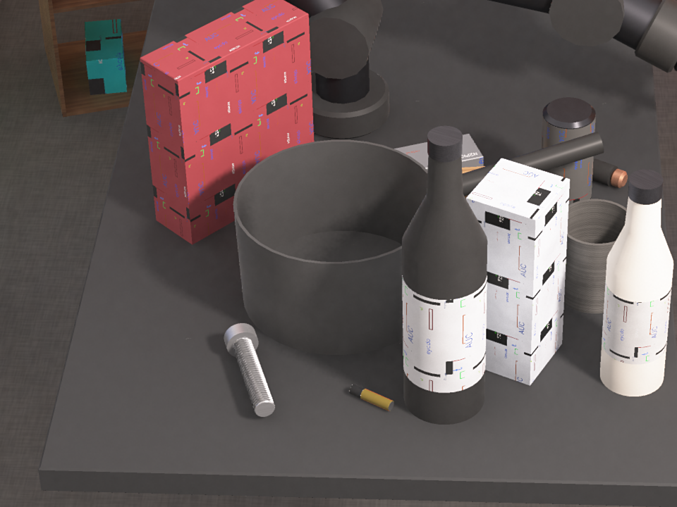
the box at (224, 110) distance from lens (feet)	7.2
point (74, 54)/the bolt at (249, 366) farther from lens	point (74, 54)
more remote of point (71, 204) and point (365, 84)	point (71, 204)
